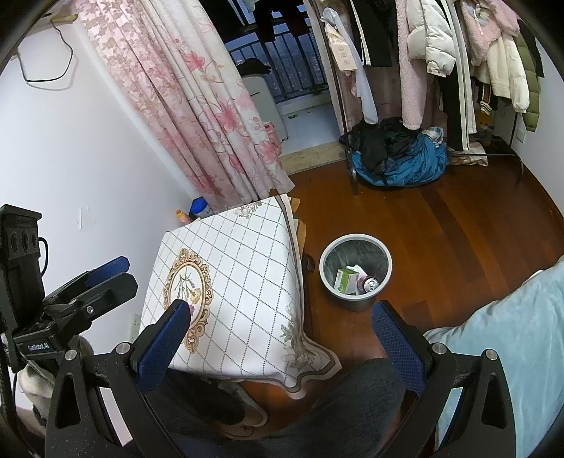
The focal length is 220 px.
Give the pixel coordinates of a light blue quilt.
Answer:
(511,335)

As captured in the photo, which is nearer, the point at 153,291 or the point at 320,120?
the point at 153,291

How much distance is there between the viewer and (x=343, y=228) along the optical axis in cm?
112.0

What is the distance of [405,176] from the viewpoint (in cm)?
101.4

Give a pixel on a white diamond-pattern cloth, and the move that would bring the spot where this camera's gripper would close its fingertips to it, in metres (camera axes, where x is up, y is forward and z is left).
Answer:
[233, 268], offset (-0.053, 0.514, 0.144)

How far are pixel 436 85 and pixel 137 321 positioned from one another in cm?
229.0

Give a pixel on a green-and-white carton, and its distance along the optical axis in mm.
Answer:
[346,280], 773 mm

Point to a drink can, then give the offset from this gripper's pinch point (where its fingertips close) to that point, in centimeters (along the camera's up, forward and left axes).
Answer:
(370, 284), offset (-11.9, 56.2, -30.7)

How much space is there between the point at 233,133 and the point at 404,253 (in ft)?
3.597

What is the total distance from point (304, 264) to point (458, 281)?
75.4 cm

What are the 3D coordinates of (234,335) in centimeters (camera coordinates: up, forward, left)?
(-24.9, 51.0, 11.7)

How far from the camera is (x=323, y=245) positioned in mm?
1104

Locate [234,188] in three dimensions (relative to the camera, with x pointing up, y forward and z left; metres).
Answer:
(0.324, 1.354, 0.296)

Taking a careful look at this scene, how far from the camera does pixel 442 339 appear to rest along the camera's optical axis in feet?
1.011

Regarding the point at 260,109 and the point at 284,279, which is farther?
the point at 260,109

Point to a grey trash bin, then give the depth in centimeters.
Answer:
(356, 298), 62.8 centimeters

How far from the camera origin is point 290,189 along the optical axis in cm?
143.3

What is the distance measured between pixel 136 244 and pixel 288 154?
134.1cm

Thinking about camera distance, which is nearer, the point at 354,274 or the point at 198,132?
the point at 354,274

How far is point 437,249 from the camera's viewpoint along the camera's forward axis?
2.787 feet

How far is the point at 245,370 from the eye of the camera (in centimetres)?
44.8

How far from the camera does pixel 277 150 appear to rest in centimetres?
174.0
